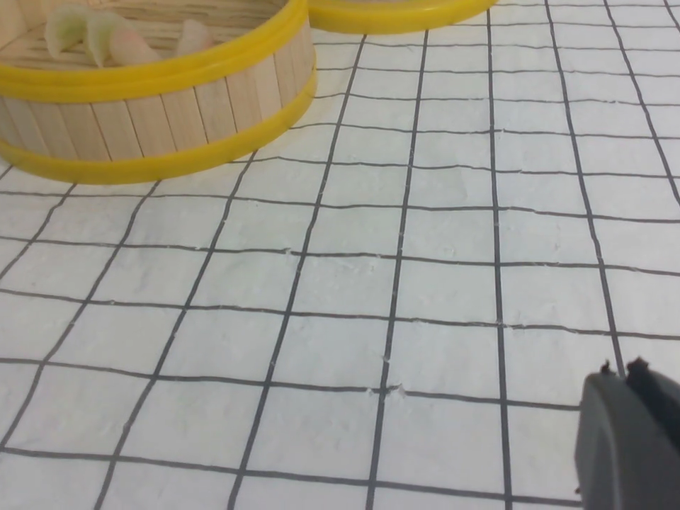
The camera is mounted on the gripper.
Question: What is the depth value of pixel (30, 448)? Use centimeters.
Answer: 25.4 centimeters from the camera.

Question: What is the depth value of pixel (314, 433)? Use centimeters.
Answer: 24.8 centimeters from the camera.

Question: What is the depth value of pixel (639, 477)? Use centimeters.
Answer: 8.0 centimeters from the camera.

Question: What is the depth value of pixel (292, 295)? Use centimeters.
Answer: 30.5 centimeters from the camera.

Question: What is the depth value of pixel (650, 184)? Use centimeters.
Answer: 34.8 centimeters from the camera.

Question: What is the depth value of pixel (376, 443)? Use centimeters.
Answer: 24.3 centimeters from the camera.

